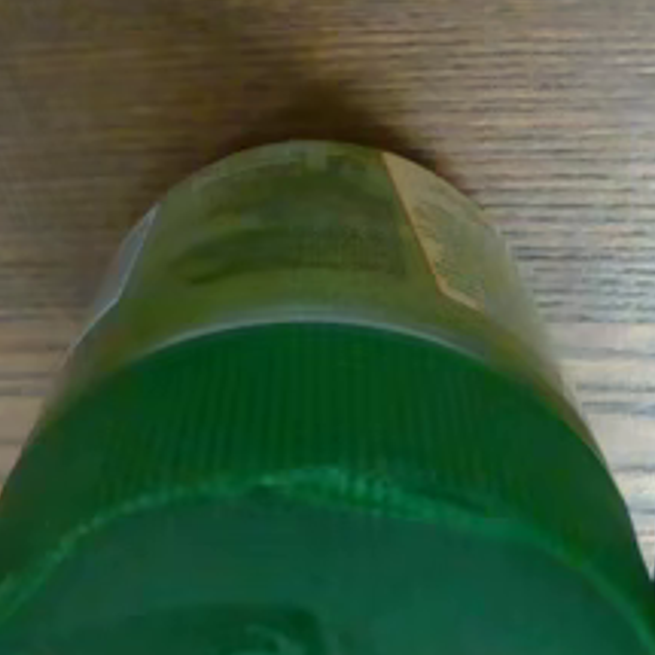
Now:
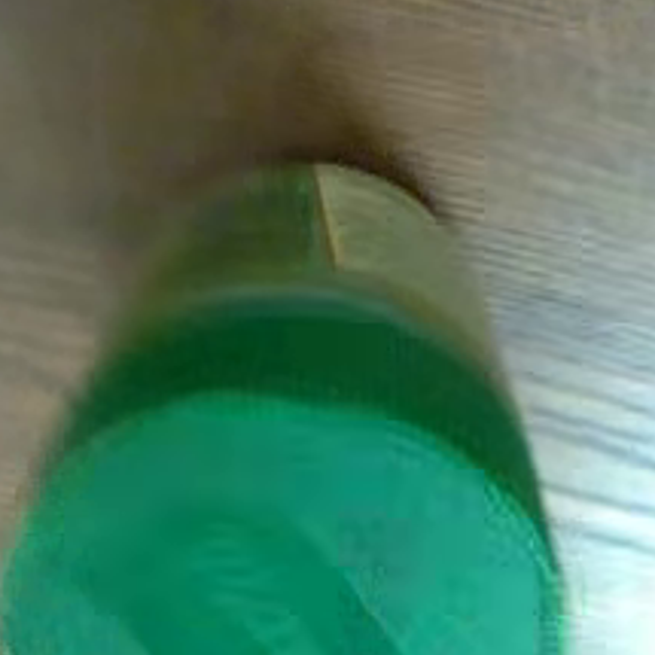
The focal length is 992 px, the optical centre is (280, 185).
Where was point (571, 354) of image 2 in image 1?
[583, 312]
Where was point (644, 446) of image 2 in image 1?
out of view
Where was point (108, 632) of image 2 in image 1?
out of view
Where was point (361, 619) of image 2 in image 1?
out of view
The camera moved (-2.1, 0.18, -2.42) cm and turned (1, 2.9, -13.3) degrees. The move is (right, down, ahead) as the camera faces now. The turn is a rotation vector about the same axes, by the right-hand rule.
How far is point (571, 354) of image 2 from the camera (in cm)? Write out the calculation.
Match in image 1: (583, 312)
Lens distortion: small
With the camera's turn undone = (583, 312) rotated by (-1, -2.9, 13.3) degrees = (491, 388)
Parallax in x = 491 − 571 = -80 px
Pixels from centre = 491 − 280 = 211 px
Depth = (focal length × move right − pixels from centre × move ahead) / parallax = (992 × (-2.1) − 211 × (-2.42)) / (-80) = (-2083.2 − (-510.62)) / (-80) = -1572.58 / (-80) = 19.7 cm
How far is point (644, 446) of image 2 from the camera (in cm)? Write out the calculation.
Match in image 1: out of view, so can't triangulate
Estimated depth ≈ 19.5 cm
